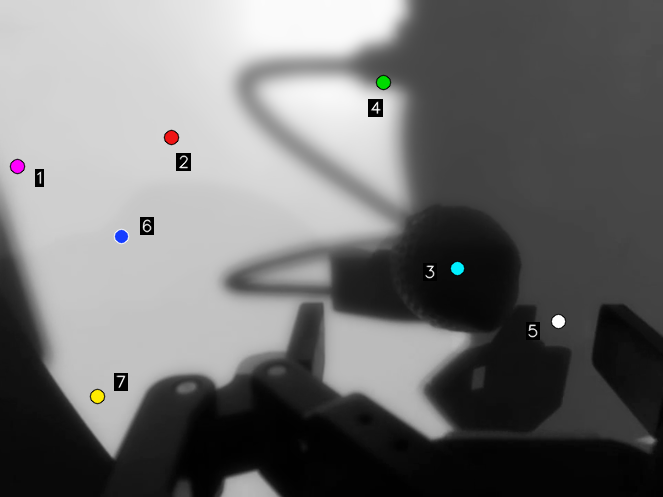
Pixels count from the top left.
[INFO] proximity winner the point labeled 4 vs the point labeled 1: The point labeled 4
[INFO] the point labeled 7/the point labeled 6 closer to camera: The point labeled 6
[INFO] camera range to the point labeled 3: 0.16 m
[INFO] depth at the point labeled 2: 0.20 m
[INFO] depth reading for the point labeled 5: 0.20 m
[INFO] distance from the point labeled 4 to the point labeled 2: 0.09 m
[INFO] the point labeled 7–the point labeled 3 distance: 0.20 m
